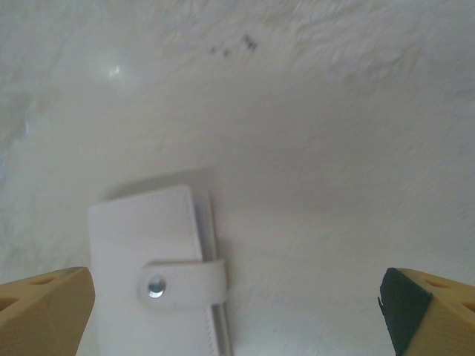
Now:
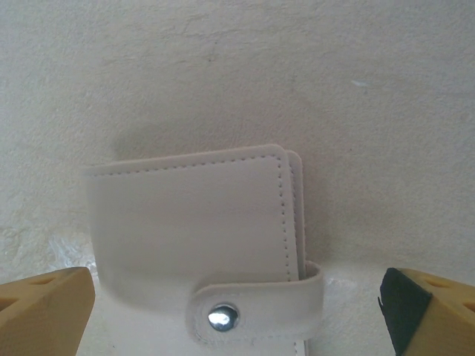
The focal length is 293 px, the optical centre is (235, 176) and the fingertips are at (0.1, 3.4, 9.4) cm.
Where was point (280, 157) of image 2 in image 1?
[186, 191]
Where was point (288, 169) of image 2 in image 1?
[191, 197]
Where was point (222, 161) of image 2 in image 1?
[157, 195]
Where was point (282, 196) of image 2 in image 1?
[188, 212]
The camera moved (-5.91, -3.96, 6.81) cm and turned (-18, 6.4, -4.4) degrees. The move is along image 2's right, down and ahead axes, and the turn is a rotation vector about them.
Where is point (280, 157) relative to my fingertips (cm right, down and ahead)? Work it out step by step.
Same point in image 1: (186, 191)
Lens distortion: small
Corrected for the turn = (186, 191) rotated by (18, -6.4, 4.4) degrees = (151, 91)
Parallax in x = 151 − 280 = -129 px
Pixels from centre = 151 − 235 = -84 px
Depth = (focal length × move right − pixels from centre × move ahead) / parallax = (293 × (-5.91) − (-84) × 6.81) / (-129) = (-1731.63 − (-572.04)) / (-129) = -1159.59 / (-129) = 9.0 cm
Right of the camera = (x − centre x) × depth / focal length = (280 − 235) × 9.0 / 293 = 1.4 cm
Down from the camera = (y − centre y) × depth / focal length = (157 − 176) × 9.0 / 293 = -0.6 cm
From the fingertips = (right, down, depth) − fingertips = (1.4, -0.6, 9.0) − (0.1, 3.4, 9.4) = (1.3, -4.0, -0.4) cm
Is that point where the fingertips would close? no
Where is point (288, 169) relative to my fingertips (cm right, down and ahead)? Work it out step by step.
Same point in image 1: (191, 197)
Lens distortion: small
Corrected for the turn = (191, 197) rotated by (18, -6.4, 4.4) degrees = (157, 98)
Parallax in x = 157 − 288 = -131 px
Pixels from centre = 157 − 235 = -78 px
Depth = (focal length × move right − pixels from centre × move ahead) / parallax = (293 × (-5.91) − (-78) × 6.81) / (-131) = (-1731.63 − (-531.18)) / (-131) = -1200.45 / (-131) = 9.2 cm
Right of the camera = (x − centre x) × depth / focal length = (288 − 235) × 9.2 / 293 = 1.7 cm
Down from the camera = (y − centre y) × depth / focal length = (169 − 176) × 9.2 / 293 = -0.2 cm
From the fingertips = (right, down, depth) − fingertips = (1.7, -0.2, 9.2) − (0.1, 3.4, 9.4) = (1.6, -3.6, -0.2) cm
Is that point where the fingertips would close? no
